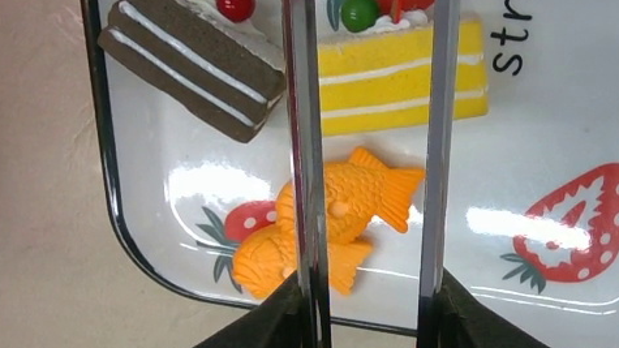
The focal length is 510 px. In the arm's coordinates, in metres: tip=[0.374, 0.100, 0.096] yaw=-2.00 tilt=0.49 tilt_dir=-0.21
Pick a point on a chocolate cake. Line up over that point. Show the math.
Chocolate cake: at (211, 61)
Where the gripper would land: (391, 190)
Gap right in the image ≈ -0.063 m
Gap up in the image ≈ 0.053 m
Image right, in the arm's axes = (cos(yaw), sin(yaw)) = (cos(-2.00), sin(-2.00)) = (-0.416, -0.909)
Image up, in the arm's axes = (-sin(yaw), cos(yaw)) = (0.909, -0.416)
Move = gap right × image right + gap up × image up = -0.063 × (-0.416, -0.909) + 0.053 × (0.909, -0.416) = (0.074, 0.035) m
Goal = tip + move = (0.374, 0.100) + (0.074, 0.035) = (0.448, 0.135) m
Length of the move = √(0.074² + 0.035²) = 0.082 m
Already lined up (within 0.02 m)? 0.082 ≥ 0.02, so no
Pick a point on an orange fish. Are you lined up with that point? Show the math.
Orange fish: at (364, 188)
Where the gripper would land: (391, 190)
Gap right in the image ≈ -0.011 m
Gap up in the image ≈ 0.002 m
Image right, in the arm's axes = (cos(yaw), sin(yaw)) = (cos(-2.00), sin(-2.00)) = (-0.416, -0.909)
Image up, in the arm's axes = (-sin(yaw), cos(yaw)) = (0.909, -0.416)
Move = gap right × image right + gap up × image up = -0.011 × (-0.416, -0.909) + 0.002 × (0.909, -0.416) = (0.006, 0.009) m
Goal = tip + move = (0.374, 0.100) + (0.006, 0.009) = (0.380, 0.109) m
Length of the move = √(0.006² + 0.009²) = 0.011 m
Lined up (within 0.02 m)? 0.011 < 0.02, so yes
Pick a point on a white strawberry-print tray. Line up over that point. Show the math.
White strawberry-print tray: at (607, 181)
Where the gripper would land: (391, 190)
Gap right in the image ≈ 0.090 m
Gap up in the image ≈ 0.004 m
Image right, in the arm's axes = (cos(yaw), sin(yaw)) = (cos(-2.00), sin(-2.00)) = (-0.416, -0.909)
Image up, in the arm's axes = (-sin(yaw), cos(yaw)) = (0.909, -0.416)
Move = gap right × image right + gap up × image up = 0.090 × (-0.416, -0.909) + 0.004 × (0.909, -0.416) = (-0.034, -0.083) m
Goal = tip + move = (0.374, 0.100) + (-0.034, -0.083) = (0.340, 0.017) m
Length of the move = √((-0.034)² + (-0.083)²) = 0.090 m
Already lined up (within 0.02 m)? 0.090 ≥ 0.02, so no
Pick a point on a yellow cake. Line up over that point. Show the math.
Yellow cake: at (373, 73)
Where the gripper would land: (391, 190)
Gap right in the image ≈ -0.005 m
Gap up in the image ≈ 0.049 m
Image right, in the arm's axes = (cos(yaw), sin(yaw)) = (cos(-2.00), sin(-2.00)) = (-0.416, -0.909)
Image up, in the arm's axes = (-sin(yaw), cos(yaw)) = (0.909, -0.416)
Move = gap right × image right + gap up × image up = -0.005 × (-0.416, -0.909) + 0.049 × (0.909, -0.416) = (0.047, -0.016) m
Goal = tip + move = (0.374, 0.100) + (0.047, -0.016) = (0.421, 0.084) m
Length of the move = √(0.047² + (-0.016)²) = 0.050 m
Already lined up (within 0.02 m)? 0.050 ≥ 0.02, so no
